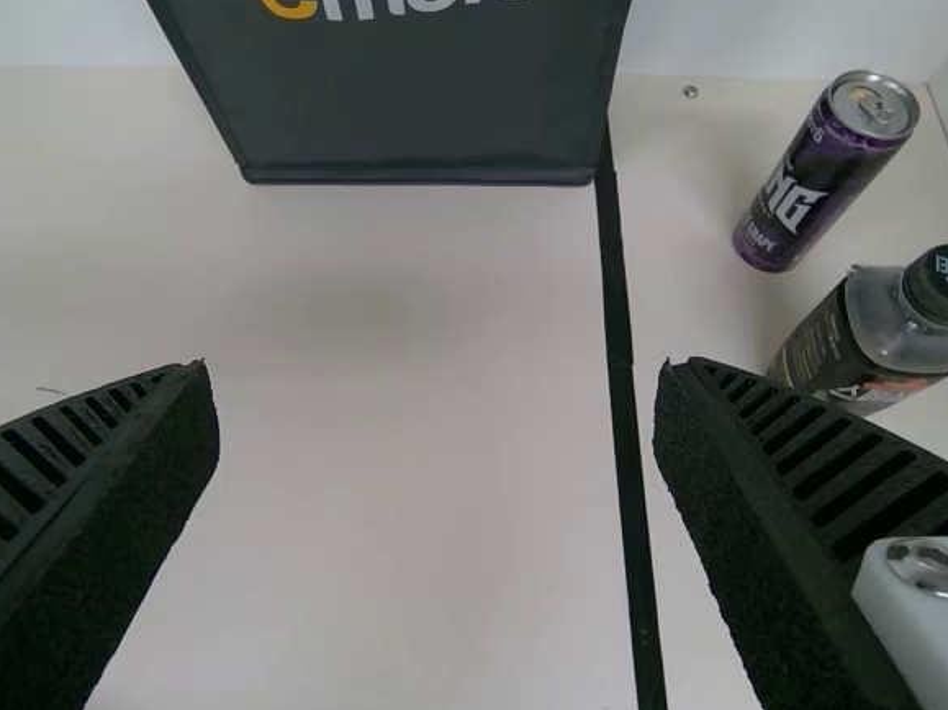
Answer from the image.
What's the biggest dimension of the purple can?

around 156 millimetres

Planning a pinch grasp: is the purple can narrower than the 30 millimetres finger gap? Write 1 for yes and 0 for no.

0

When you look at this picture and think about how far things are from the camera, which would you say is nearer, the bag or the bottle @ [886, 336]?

The bottle is closer.

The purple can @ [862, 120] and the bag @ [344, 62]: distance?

Approximately 315 millimetres.

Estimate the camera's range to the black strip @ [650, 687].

About 380 millimetres.

